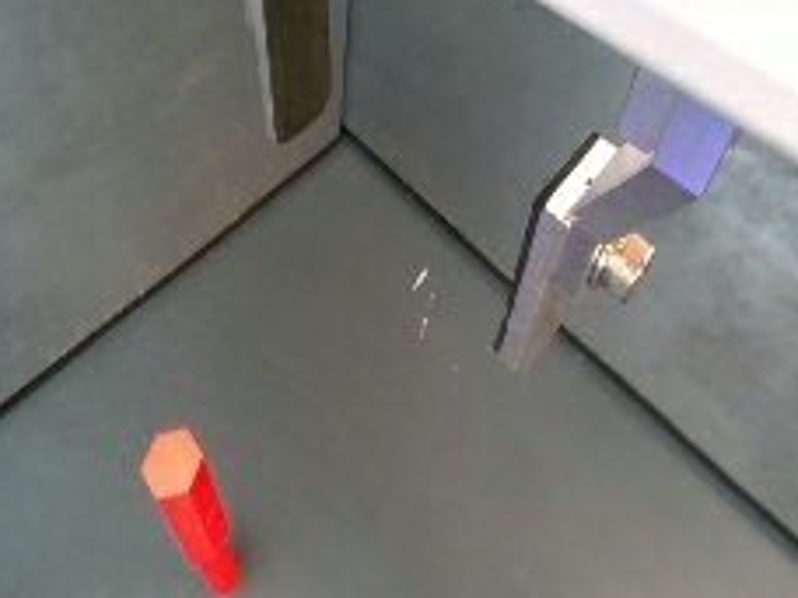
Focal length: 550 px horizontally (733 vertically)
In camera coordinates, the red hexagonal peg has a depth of 0.200 meters.
